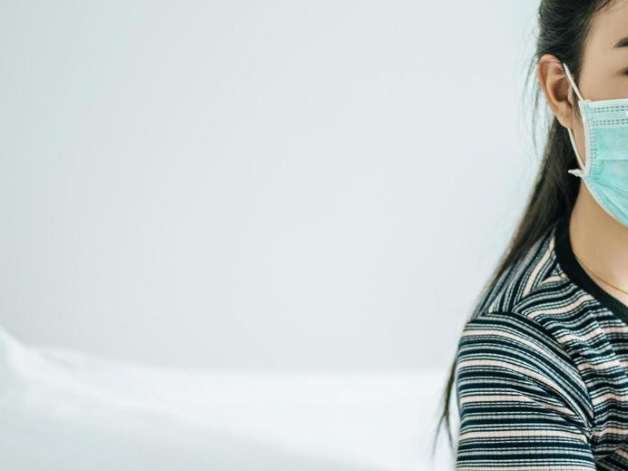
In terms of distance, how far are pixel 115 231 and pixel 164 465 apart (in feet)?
1.37

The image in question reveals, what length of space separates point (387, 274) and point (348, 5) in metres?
0.38

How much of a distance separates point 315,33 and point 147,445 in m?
0.61

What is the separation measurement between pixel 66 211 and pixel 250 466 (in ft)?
1.64

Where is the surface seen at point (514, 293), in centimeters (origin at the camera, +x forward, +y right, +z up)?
(94, 19, -5)

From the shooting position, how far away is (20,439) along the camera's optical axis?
126 cm

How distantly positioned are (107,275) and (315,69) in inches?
16.5

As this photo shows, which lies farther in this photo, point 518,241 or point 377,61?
point 377,61

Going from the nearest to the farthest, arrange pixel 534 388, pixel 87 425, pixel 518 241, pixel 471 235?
pixel 534 388 → pixel 518 241 → pixel 87 425 → pixel 471 235

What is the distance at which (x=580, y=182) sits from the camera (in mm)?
1021

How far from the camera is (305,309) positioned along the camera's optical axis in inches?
59.2

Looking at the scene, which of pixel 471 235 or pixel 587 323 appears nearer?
pixel 587 323

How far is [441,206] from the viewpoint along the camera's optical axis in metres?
1.47

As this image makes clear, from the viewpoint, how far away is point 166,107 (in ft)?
4.82

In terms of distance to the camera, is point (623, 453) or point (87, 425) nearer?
point (623, 453)

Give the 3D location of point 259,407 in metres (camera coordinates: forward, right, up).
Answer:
(1.34, -0.07, -0.22)

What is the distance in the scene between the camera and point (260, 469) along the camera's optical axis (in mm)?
1193

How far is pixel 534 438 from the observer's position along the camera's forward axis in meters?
0.83

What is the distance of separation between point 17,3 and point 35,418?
567 millimetres

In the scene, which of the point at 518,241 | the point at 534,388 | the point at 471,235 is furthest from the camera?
the point at 471,235

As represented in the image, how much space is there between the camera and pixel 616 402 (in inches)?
34.9

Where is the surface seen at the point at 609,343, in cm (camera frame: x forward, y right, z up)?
(91, 27, -10)

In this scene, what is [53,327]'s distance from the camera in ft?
4.99
